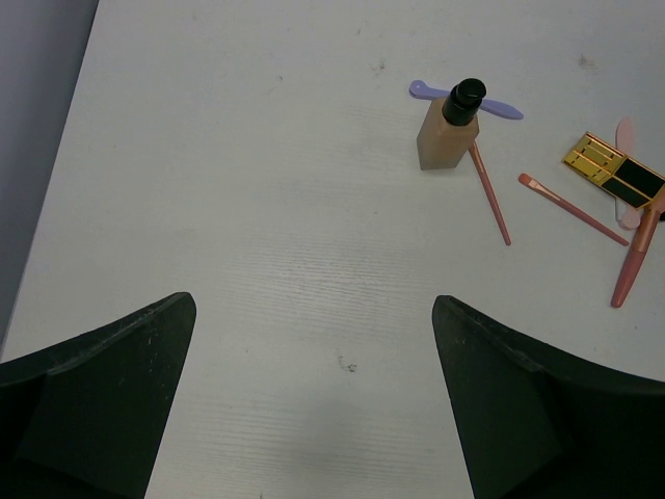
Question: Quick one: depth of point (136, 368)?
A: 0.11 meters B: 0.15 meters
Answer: A

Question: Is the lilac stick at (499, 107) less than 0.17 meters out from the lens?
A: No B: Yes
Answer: A

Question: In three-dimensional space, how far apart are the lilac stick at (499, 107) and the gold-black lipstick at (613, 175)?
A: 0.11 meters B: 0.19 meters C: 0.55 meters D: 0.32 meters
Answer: A

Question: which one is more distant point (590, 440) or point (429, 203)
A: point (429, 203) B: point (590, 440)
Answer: A

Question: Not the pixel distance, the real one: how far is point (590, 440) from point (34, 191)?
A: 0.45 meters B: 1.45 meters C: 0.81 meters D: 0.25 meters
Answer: A

